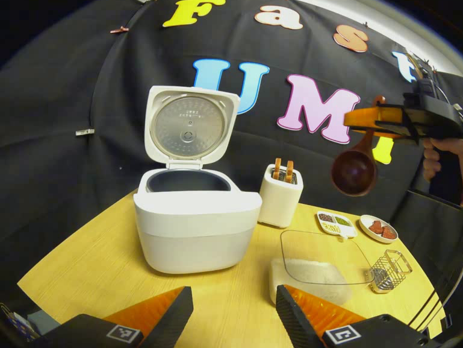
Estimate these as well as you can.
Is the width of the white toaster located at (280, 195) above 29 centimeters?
No.
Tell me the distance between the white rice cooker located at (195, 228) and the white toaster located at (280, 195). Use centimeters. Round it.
roughly 32 centimeters
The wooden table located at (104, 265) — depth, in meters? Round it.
It's 0.33 meters away.
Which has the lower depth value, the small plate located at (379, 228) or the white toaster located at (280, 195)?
The nearer one is the white toaster.
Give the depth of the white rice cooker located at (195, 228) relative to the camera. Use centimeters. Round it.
It's roughly 29 centimeters from the lens.
